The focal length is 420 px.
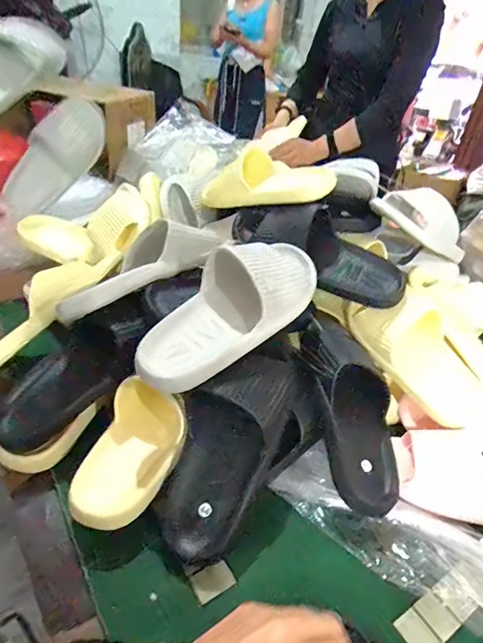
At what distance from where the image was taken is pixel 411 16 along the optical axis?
1.13 metres

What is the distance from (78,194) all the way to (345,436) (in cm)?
92.9

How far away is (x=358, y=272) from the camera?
0.62 m

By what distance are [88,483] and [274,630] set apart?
0.830 feet

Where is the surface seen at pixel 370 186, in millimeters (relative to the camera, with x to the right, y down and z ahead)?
(206, -216, 675)

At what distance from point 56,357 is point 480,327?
739mm

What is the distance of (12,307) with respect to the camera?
74.1cm

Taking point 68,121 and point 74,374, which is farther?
point 68,121

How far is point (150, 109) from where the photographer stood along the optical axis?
129.0 cm

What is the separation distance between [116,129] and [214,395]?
3.344 feet

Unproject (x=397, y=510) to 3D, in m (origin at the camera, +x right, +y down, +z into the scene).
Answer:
(0.181, 0.220, 0.465)

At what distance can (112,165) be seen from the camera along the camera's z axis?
1.25 meters

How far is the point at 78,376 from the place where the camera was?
510 mm

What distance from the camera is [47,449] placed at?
48.9cm

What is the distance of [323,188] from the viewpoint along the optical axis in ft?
2.08

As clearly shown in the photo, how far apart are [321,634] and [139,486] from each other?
0.24 m

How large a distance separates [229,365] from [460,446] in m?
0.34

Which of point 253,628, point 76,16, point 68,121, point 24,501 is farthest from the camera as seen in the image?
point 76,16

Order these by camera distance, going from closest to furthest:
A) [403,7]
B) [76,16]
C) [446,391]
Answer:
[446,391], [403,7], [76,16]

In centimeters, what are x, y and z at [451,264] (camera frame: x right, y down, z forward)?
(39.0, -10.5, 77.0)

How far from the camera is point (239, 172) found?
0.74 m

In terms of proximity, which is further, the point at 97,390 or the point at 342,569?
the point at 97,390
